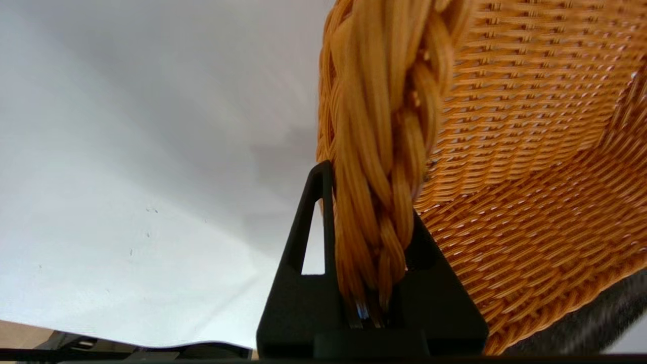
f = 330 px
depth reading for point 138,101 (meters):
0.160
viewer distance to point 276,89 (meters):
0.184
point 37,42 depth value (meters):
0.134
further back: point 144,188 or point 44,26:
point 144,188
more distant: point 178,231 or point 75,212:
point 178,231
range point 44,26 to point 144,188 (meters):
0.086
